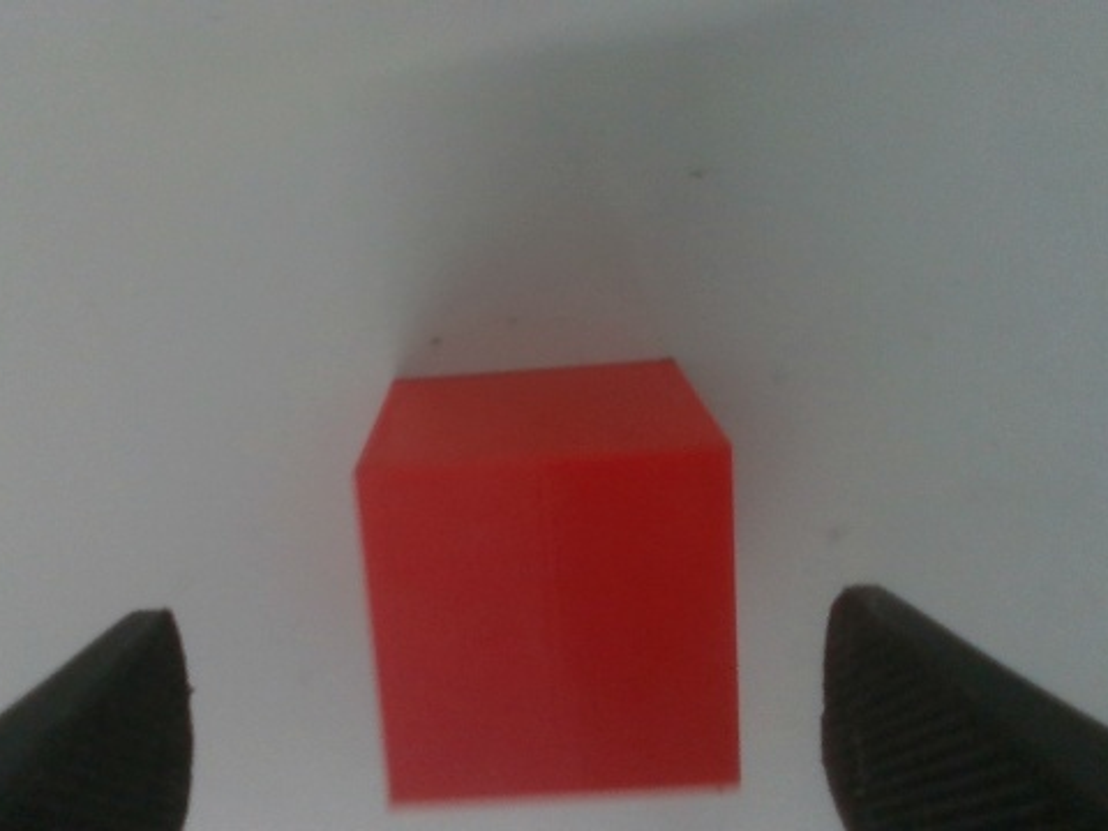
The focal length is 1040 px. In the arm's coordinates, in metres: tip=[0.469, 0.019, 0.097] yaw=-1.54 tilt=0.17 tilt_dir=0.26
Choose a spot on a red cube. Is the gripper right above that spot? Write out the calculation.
Red cube: pixel (545, 585)
Where the gripper would land: (524, 599)
Gap right in the image ≈ 0.003 m
Gap up in the image ≈ 0.002 m
Image right, in the arm's axes = (cos(yaw), sin(yaw)) = (cos(-1.54), sin(-1.54)) = (0.031, -1.000)
Image up, in the arm's axes = (-sin(yaw), cos(yaw)) = (1.000, 0.031)
Move = gap right · image right + gap up · image up = 0.003 · (0.031, -1.000) + 0.002 · (1.000, 0.031) = (0.002, -0.003) m
New position = tip + move = (0.469, 0.019) + (0.002, -0.003) = (0.471, 0.016) m
Distance to move = √(0.002² + (-0.003)²) = 0.004 m
Lined up (within 0.02 m)? 0.004 < 0.02, so yes
